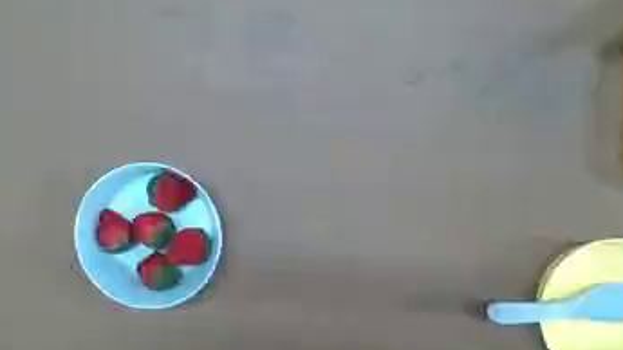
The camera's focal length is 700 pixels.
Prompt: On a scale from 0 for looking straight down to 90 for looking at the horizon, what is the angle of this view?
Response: 4 degrees

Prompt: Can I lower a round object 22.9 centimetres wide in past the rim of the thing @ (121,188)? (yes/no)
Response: No

